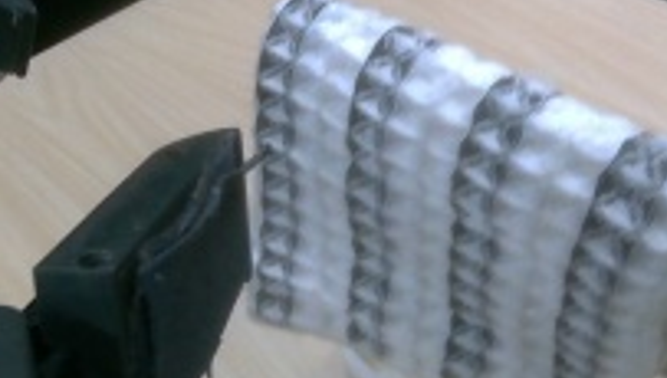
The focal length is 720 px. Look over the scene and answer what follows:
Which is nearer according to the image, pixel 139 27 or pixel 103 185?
pixel 103 185

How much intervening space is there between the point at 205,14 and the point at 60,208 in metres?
0.196

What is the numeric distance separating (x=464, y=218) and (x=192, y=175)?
0.381 feet

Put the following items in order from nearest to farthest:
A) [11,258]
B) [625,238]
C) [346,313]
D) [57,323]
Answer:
[57,323] < [625,238] < [346,313] < [11,258]

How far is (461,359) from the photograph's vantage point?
0.227 meters

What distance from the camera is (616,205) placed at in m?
0.150

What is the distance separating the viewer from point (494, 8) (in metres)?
0.512

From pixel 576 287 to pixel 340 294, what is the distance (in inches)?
3.59

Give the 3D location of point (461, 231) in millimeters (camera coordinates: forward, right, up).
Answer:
(196, 35, -12)

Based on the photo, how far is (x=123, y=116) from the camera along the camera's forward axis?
499 mm

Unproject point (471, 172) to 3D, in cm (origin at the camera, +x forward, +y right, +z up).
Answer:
(17.6, 3.5, 0.4)

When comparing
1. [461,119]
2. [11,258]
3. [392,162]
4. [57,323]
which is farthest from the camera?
[11,258]

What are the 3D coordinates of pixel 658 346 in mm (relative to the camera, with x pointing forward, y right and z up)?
(168, 79, -38)

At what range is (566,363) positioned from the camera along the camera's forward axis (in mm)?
197

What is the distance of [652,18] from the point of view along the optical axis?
18.68 inches

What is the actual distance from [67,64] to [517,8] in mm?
336

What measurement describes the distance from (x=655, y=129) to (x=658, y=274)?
0.292 m

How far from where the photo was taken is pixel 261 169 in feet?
0.782

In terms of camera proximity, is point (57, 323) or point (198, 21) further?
point (198, 21)

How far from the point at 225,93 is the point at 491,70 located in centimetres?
34.5

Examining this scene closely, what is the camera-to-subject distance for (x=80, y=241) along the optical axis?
0.072 meters

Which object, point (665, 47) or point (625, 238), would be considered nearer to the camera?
point (625, 238)

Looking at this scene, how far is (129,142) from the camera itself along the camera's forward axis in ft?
1.579
